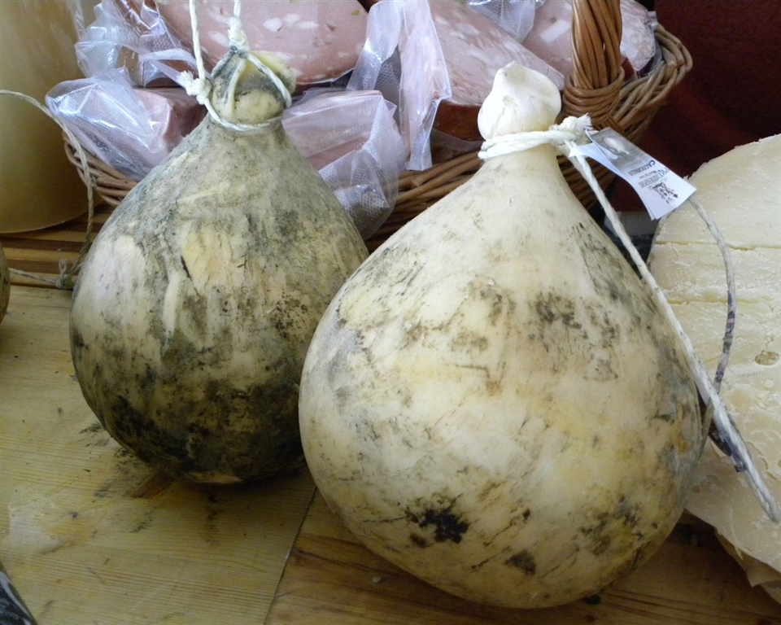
Could you tell me how long the paper label tag is in the real world? Roughly is fine. Write numbers in words. Six centimetres.
Width of the cheese knob top located at (518, 102) please. Roughly is fine. Write numbers in words. Four centimetres.
what depth is the pear-shaped cheese located at (503, 386) at
Roughly is fine. Write numbers in words. Fifty-two centimetres.
Width of the pear-shaped cheese located at (503, 386) please. Roughly is fine. Write numbers in words. Nineteen centimetres.
Distance of the cheese knob top located at (518, 102) from the lens? Roughly is fine. Write numbers in words. Fifty-seven centimetres.
